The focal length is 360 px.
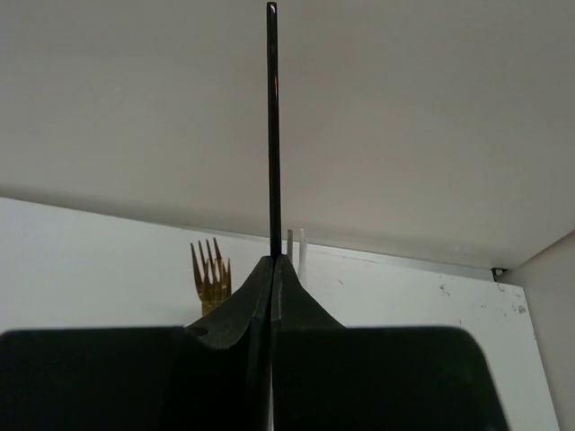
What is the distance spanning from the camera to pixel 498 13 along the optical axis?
0.22 m

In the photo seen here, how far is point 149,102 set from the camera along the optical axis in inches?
11.98

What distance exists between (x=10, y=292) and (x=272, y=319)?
42.6 centimetres

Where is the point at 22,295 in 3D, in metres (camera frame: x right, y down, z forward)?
(-0.290, 0.084, 0.381)

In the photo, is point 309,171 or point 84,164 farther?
point 84,164

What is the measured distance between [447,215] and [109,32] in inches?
14.27

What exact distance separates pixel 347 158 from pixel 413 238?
0.17 m

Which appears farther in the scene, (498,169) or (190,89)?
(498,169)

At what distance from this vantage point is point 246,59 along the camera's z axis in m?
0.26

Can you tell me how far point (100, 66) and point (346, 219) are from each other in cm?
28.8

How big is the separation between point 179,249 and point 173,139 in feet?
0.49

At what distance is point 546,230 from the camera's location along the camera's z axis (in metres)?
0.40

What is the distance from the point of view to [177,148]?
1.148 ft

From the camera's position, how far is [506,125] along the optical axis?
0.938ft

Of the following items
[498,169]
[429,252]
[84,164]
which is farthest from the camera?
[429,252]

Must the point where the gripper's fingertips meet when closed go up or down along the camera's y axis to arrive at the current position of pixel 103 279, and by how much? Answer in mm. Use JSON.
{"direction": "down", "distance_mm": 51}

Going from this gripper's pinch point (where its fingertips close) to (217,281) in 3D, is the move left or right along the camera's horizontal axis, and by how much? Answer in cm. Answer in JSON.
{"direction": "left", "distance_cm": 5.1}

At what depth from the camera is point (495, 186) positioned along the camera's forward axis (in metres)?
0.35

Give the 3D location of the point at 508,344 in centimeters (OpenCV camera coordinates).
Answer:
(25.7, 14.8, 41.2)

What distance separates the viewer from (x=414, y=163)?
0.33m

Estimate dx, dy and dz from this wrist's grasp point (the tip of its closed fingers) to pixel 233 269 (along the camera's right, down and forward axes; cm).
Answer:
(-6.2, 4.3, 27.6)

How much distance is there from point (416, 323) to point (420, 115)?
0.25 m

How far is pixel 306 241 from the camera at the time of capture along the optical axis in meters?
0.47

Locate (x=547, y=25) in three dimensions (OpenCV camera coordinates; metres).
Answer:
(0.162, -0.121, 0.221)

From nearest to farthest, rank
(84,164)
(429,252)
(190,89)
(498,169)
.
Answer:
(190,89), (498,169), (84,164), (429,252)

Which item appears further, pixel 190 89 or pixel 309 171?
pixel 309 171

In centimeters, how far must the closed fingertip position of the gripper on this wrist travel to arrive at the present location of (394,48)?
18.3
